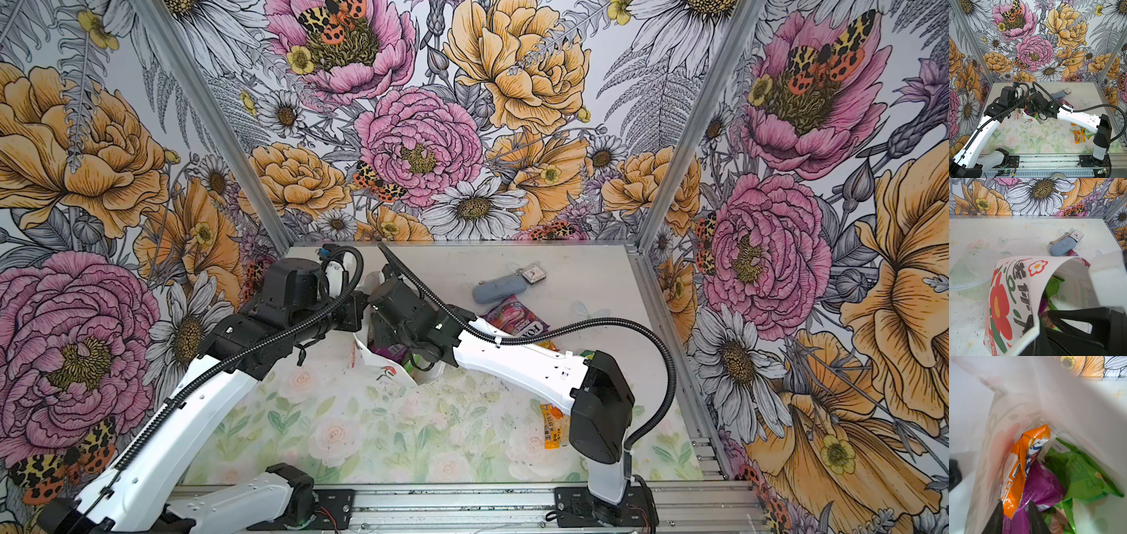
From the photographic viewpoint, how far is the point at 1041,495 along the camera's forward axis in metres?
0.149

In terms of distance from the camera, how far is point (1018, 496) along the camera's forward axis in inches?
4.77

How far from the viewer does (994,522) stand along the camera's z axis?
5.8 cm

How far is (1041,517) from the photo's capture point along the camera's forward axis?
0.069m

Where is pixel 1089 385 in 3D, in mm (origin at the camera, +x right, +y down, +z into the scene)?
(184, -211, 443)

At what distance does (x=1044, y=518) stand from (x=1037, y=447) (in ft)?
0.329

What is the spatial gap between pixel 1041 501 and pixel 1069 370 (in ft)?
1.671

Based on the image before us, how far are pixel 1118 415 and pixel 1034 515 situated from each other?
1.336 feet

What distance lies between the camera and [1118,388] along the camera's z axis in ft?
1.360

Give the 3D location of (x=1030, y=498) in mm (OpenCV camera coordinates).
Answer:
(-12, 75, 147)

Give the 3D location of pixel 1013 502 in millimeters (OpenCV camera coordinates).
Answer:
(-30, 67, 118)

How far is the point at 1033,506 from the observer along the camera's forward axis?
3.07 inches

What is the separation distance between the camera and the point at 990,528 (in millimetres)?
54

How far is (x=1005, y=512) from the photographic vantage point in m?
0.111

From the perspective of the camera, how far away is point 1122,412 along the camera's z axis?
0.378 metres
